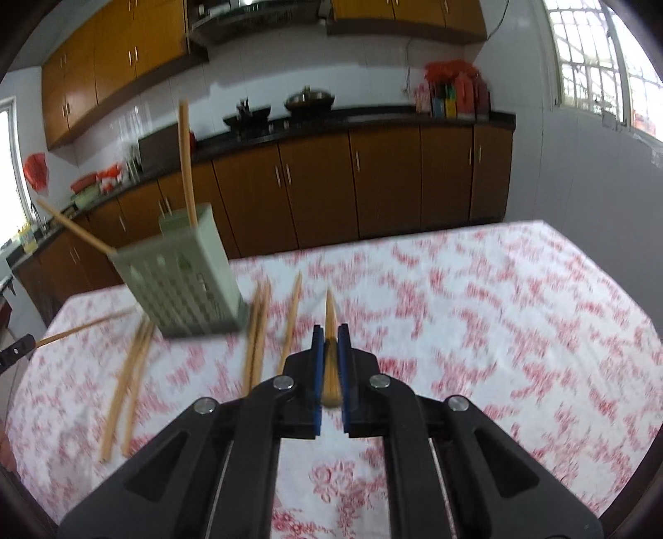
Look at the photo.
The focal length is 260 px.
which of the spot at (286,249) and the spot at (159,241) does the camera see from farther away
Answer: The spot at (286,249).
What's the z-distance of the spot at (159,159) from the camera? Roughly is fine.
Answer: 1525 millimetres.
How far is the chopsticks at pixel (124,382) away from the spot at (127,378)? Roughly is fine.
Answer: 7 millimetres.
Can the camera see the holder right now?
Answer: Yes.
